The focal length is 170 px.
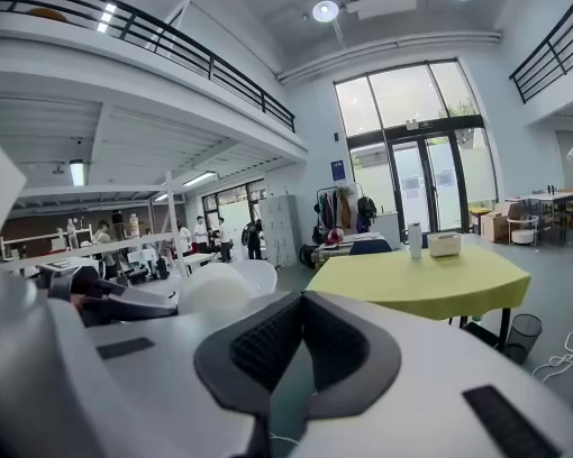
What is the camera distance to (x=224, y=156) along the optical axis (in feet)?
11.689

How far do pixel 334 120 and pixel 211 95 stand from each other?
3.040 meters

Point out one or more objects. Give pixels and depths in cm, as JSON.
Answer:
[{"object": "yellow table", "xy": [430, 278], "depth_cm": 67.5}]

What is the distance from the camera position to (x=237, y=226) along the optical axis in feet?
19.008

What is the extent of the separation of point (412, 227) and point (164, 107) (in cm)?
241.4

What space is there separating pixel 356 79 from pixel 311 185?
10.406 feet

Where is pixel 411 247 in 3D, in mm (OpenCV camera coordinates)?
(838, 143, 973)

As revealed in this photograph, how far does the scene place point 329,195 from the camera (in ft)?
11.492

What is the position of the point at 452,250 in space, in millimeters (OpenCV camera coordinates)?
(1027, 166, 785)

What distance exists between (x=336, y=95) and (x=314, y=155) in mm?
1724

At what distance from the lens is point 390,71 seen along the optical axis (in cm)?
276.2

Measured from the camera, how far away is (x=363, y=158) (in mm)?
3597

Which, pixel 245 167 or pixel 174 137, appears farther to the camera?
pixel 245 167

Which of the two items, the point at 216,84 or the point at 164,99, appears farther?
the point at 216,84

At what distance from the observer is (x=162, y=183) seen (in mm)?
4167

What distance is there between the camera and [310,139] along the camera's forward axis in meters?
3.899

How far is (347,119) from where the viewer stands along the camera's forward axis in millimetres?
3561
